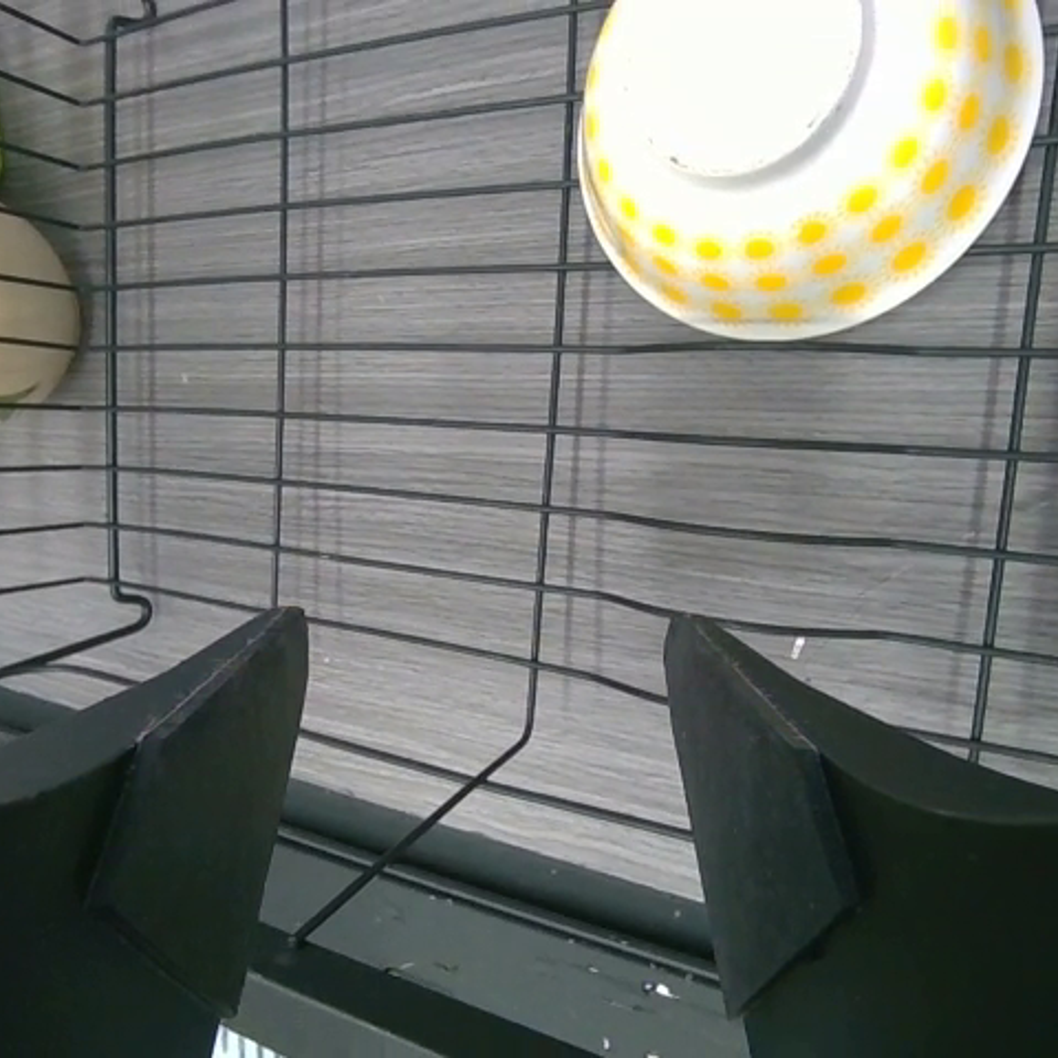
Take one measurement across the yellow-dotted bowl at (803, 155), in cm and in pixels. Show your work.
Actual size ≈ 11.1 cm
Opposite edges: (580, 170), (1019, 170)
Size in the image = 1019 − 580 = 439 px
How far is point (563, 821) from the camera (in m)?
0.323
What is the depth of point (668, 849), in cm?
30.4
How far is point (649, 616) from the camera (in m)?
0.298
